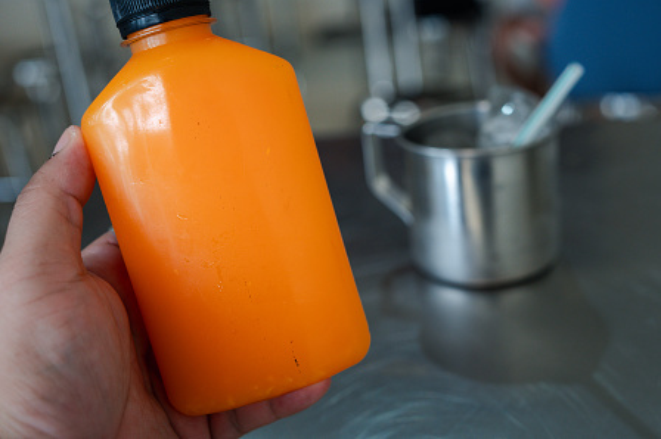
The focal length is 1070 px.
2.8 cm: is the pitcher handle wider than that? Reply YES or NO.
NO.
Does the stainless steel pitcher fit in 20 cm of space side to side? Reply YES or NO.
YES.
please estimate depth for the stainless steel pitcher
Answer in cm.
52.0
